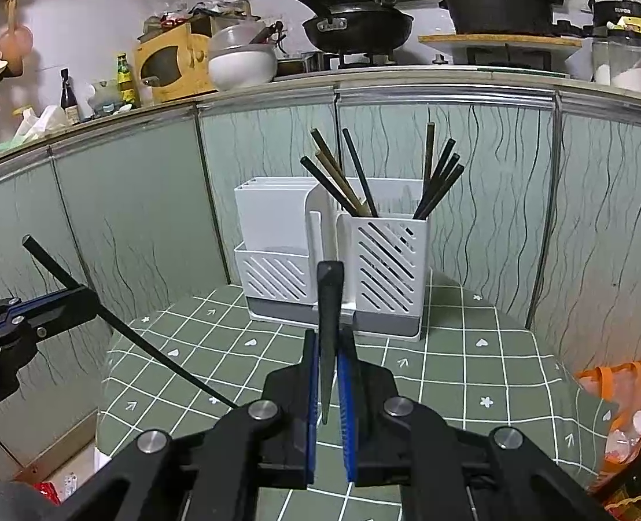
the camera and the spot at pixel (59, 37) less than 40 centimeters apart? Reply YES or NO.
NO.
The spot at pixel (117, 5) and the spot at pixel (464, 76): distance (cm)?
Approx. 141.2 centimeters.
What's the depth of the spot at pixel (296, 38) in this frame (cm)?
Approx. 125.2 centimeters.
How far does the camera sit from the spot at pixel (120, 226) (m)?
Approx. 0.793 meters.
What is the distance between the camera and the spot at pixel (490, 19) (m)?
Approx. 0.625 meters.
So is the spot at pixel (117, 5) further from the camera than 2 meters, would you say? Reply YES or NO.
NO.
